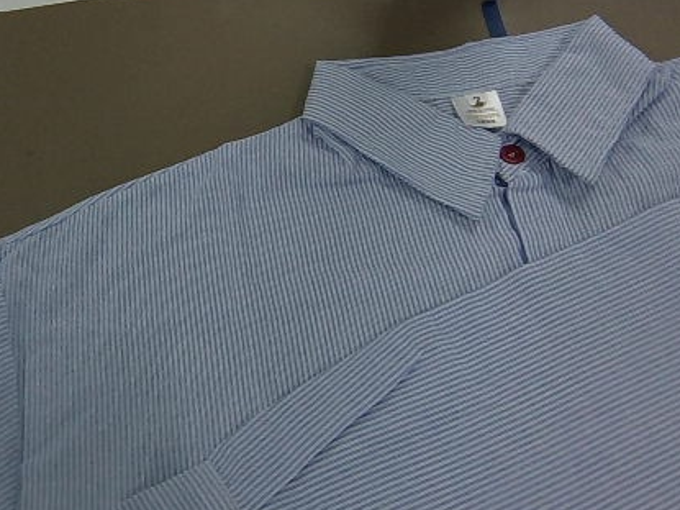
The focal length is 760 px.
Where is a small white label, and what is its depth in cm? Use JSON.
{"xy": [479, 107], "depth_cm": 41.5}
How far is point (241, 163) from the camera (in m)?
0.41
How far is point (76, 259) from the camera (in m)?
0.38
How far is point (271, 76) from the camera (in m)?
0.44
